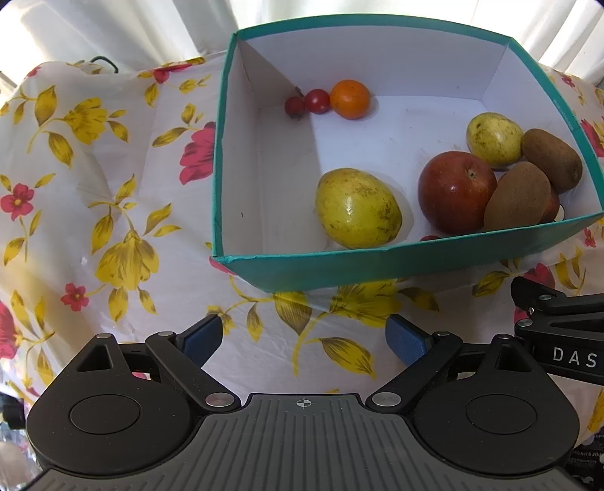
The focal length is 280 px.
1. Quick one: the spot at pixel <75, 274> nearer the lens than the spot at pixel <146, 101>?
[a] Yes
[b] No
a
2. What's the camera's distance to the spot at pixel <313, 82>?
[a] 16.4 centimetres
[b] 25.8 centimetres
b
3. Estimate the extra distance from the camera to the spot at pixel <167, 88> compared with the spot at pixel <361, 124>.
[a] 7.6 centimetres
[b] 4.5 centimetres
b
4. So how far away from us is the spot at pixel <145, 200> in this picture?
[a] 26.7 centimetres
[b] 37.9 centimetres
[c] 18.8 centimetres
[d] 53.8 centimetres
a
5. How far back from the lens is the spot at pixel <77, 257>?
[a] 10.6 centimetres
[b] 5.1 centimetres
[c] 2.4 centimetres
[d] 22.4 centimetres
d
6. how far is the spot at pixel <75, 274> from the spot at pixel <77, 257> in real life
1.8 centimetres
